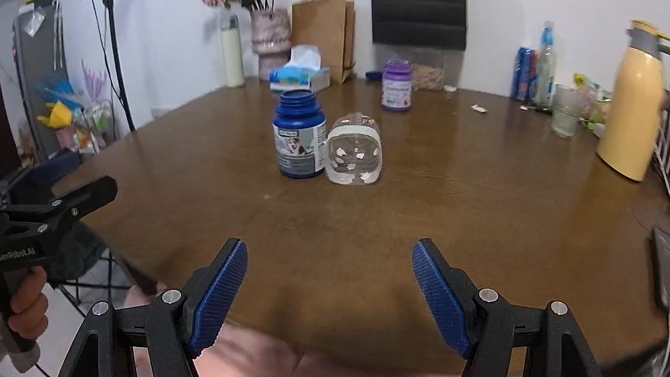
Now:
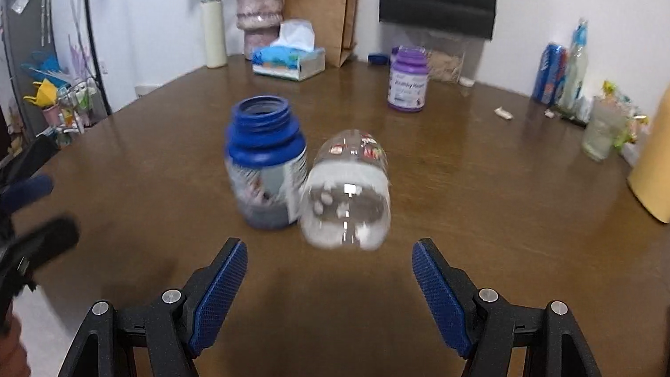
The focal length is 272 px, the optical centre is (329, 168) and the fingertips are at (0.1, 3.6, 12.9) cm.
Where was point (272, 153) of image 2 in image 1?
[305, 120]
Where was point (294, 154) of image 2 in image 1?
[319, 122]
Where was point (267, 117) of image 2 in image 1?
[302, 98]
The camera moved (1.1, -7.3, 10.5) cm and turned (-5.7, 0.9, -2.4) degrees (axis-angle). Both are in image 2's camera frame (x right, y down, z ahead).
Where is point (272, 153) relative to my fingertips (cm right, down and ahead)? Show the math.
Match in image 1: (305, 120)
Lens distortion: small
Without the rotation = (305, 120) rotated by (5.7, -0.9, 2.4) degrees = (303, 90)
Parallax in y = 90 - 153 = -63 px
Pixels from centre = 90 - 168 = -78 px
Depth = (focal length · move down - pixels from centre · move ahead) / parallax = (272 · (-7.3) - (-78) · 10.5) / (-63) = (-1985.6 - (-819)) / (-63) = -1166.6 / (-63) = 18.5 cm
Right of the camera = (x - centre x) · depth / focal length = (272 - 329) · 18.5 / 272 = -3.9 cm
Down from the camera = (y - centre y) · depth / focal length = (153 - 168) · 18.5 / 272 = -1.0 cm
From the fingertips = (right, down, depth) - fingertips = (-3.9, -1.0, 18.5) - (0.1, 3.6, 12.9) = (-4.0, -4.6, 5.6) cm
If I closed now, would that point be between the fingertips? no
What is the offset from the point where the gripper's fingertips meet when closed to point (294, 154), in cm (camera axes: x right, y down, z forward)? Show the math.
Match in image 1: (319, 122)
Lens distortion: small
Without the rotation = (319, 122) rotated by (5.7, -0.9, 2.4) degrees = (317, 93)
Parallax in y = 93 - 154 = -61 px
Pixels from centre = 93 - 168 = -75 px
Depth = (focal length · move down - pixels from centre · move ahead) / parallax = (272 · (-7.3) - (-75) · 10.5) / (-61) = (-1985.6 - (-787.5)) / (-61) = -1198.1 / (-61) = 19.6 cm
Right of the camera = (x - centre x) · depth / focal length = (294 - 329) · 19.6 / 272 = -2.5 cm
Down from the camera = (y - centre y) · depth / focal length = (154 - 168) · 19.6 / 272 = -1.0 cm
From the fingertips = (right, down, depth) - fingertips = (-2.5, -1.0, 19.6) - (0.1, 3.6, 12.9) = (-2.6, -4.6, 6.7) cm
If I closed now, would that point be between the fingertips? no
